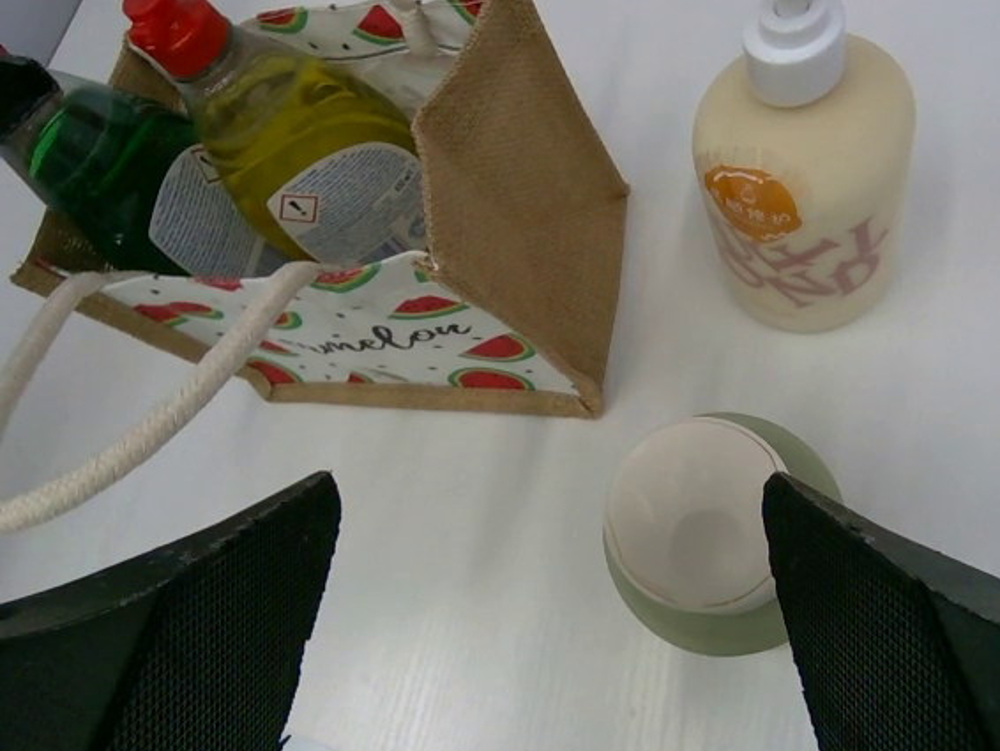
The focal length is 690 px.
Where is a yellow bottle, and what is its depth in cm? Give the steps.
Location: (311, 151)
Opposite edges: (234, 199), (310, 55)
Apparent size = √((310 − 234)² + (199 − 55)²) = 163 px
Actual size ≈ 7.2 cm
Distance = focal length × actual size / apparent size = 690 × 7.2 / 163 = 30.5 cm
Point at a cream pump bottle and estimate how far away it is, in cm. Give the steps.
Location: (803, 138)
Opposite edges: (695, 129), (909, 158)
Apparent size = √((909 − 695)² + (158 − 129)²) = 216 px
Actual size ≈ 7.3 cm
Distance = focal length × actual size / apparent size = 690 × 7.3 / 216 = 23.3 cm
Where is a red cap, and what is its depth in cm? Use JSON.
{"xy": [179, 29], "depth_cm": 24.6}
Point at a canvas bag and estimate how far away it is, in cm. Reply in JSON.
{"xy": [492, 320], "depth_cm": 27.4}
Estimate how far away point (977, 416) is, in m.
0.292
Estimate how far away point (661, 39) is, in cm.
42.2
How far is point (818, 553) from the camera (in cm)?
11.7
